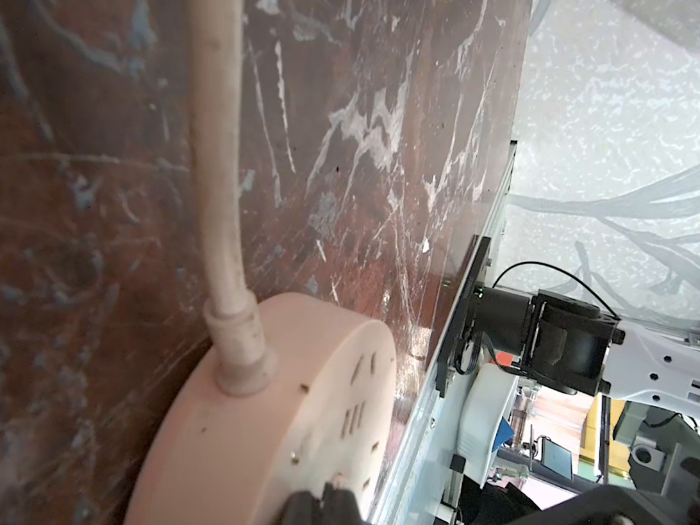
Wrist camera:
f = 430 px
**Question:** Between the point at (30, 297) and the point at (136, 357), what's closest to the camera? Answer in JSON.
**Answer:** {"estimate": "point at (30, 297)"}

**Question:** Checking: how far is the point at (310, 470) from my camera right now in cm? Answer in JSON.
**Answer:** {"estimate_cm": 10.0}

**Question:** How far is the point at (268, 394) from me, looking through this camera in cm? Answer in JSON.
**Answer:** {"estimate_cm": 9.1}

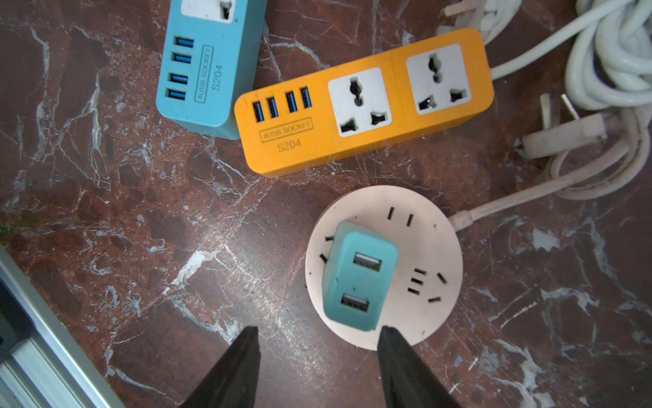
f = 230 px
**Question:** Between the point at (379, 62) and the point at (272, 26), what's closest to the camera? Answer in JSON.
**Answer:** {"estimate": "point at (379, 62)"}

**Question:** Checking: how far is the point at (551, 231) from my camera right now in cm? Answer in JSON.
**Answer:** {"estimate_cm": 17.1}

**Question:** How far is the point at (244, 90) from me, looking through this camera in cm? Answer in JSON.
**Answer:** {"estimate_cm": 16.1}

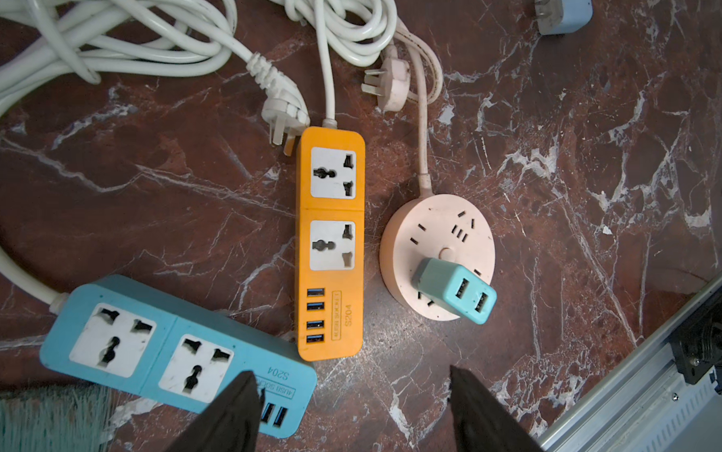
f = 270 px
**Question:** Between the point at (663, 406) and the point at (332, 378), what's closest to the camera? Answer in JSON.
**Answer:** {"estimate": "point at (332, 378)"}

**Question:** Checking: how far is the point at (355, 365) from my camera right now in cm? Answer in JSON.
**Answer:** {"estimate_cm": 23.4}

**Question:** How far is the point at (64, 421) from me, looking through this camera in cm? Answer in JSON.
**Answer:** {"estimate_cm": 16.2}

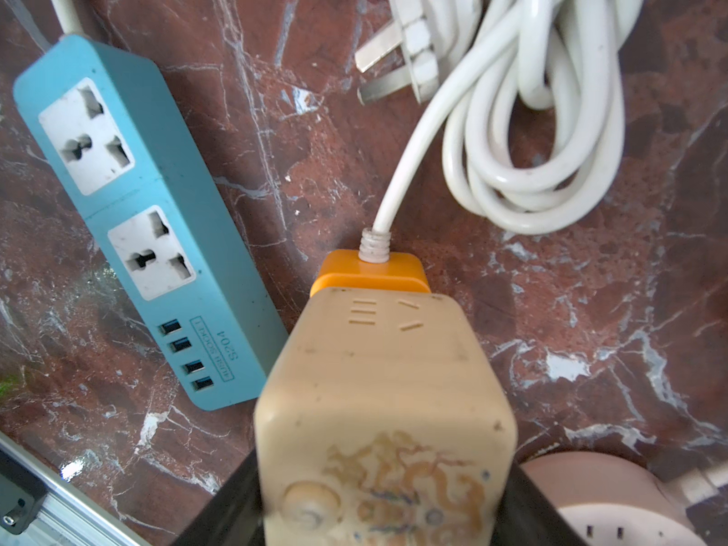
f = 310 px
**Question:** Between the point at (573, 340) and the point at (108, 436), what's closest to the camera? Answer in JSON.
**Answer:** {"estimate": "point at (573, 340)"}

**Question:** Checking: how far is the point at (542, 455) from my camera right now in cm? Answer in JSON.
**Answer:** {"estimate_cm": 16.7}

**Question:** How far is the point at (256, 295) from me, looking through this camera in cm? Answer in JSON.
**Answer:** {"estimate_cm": 16.1}

